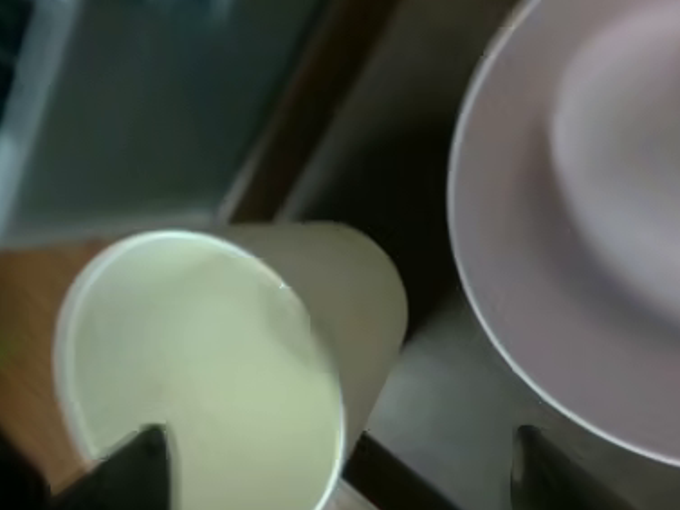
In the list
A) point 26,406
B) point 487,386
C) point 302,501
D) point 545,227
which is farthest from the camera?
point 26,406

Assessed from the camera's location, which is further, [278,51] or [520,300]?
[278,51]

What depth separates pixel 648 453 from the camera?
13.2 centimetres

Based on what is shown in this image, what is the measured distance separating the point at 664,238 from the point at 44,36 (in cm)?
16.3

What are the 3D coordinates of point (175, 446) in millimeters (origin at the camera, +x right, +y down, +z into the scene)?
(-42, 50, 150)

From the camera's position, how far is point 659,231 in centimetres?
16.5

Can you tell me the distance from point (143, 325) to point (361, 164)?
0.283ft

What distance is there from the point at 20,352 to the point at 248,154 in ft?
0.535

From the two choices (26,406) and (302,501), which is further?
(26,406)

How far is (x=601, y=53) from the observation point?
0.538 feet

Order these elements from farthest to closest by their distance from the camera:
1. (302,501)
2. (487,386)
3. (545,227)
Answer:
(487,386) > (545,227) > (302,501)

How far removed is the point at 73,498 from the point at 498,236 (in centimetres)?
11.4

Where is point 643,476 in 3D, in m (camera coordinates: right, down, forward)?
(0.093, 0.068, 0.179)

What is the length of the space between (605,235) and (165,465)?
0.446ft

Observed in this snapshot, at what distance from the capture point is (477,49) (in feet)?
0.573

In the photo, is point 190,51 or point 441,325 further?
point 441,325

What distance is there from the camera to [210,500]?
14.3 cm

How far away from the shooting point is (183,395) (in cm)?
15.6

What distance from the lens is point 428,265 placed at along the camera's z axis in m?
0.192

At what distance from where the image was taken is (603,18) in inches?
6.34

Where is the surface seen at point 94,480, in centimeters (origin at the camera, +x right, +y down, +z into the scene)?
(-3.0, 2.8, 7.1)

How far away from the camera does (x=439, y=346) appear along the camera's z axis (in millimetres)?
195

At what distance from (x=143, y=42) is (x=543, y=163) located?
0.363ft
